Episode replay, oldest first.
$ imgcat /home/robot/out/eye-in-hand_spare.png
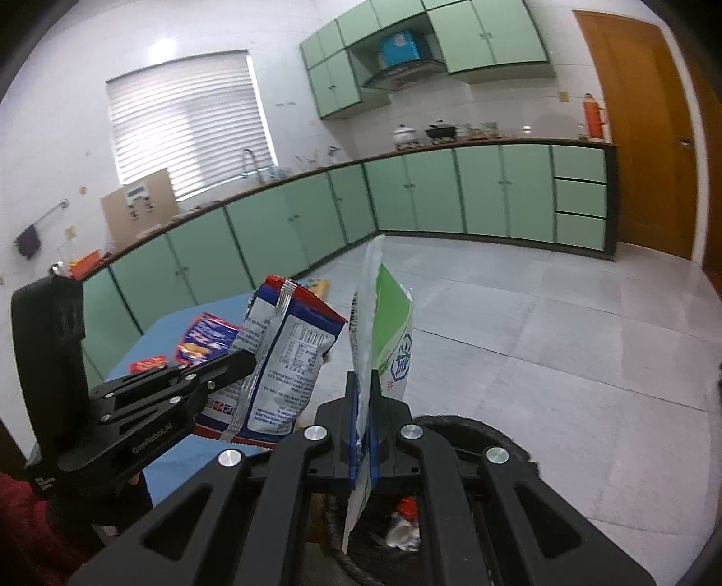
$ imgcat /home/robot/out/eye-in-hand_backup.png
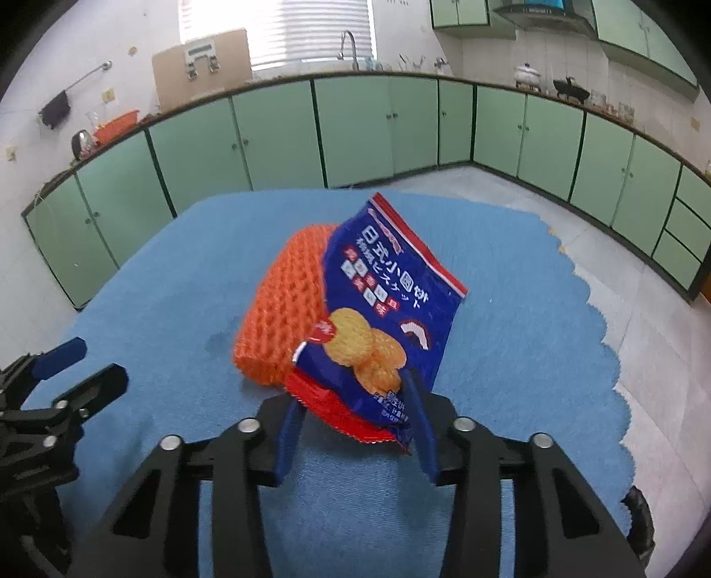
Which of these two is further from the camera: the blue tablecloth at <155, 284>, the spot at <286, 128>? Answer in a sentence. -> Of the pair the blue tablecloth at <155, 284> and the spot at <286, 128>, the one farther out is the spot at <286, 128>.
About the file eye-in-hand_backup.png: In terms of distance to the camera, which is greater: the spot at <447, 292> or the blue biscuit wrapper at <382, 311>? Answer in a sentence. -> Of the spot at <447, 292> and the blue biscuit wrapper at <382, 311>, the one sitting further away is the spot at <447, 292>.
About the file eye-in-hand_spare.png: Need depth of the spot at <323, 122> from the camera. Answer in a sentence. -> The depth of the spot at <323, 122> is 8.2 feet.
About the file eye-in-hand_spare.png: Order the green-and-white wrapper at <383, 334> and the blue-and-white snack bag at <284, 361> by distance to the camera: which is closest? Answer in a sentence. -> Of the green-and-white wrapper at <383, 334> and the blue-and-white snack bag at <284, 361>, the one in front from the camera's view is the green-and-white wrapper.
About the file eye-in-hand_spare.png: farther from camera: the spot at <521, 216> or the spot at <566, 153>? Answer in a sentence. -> Of the spot at <521, 216> and the spot at <566, 153>, the one sitting further away is the spot at <521, 216>.
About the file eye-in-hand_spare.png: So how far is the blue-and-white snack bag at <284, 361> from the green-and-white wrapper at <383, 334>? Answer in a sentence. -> As the crow flies, the blue-and-white snack bag at <284, 361> to the green-and-white wrapper at <383, 334> is 0.3 feet.
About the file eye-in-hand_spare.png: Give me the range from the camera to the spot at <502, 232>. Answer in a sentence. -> Looking through the camera, the spot at <502, 232> is about 5.9 feet away.
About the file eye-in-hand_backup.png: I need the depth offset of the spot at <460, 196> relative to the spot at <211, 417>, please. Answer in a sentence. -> From the viewpoint, the spot at <460, 196> is farther than the spot at <211, 417> by approximately 4.5 feet.
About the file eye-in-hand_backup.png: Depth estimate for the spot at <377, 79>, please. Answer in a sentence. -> From where the picture was taken, the spot at <377, 79> is about 3.9 feet away.
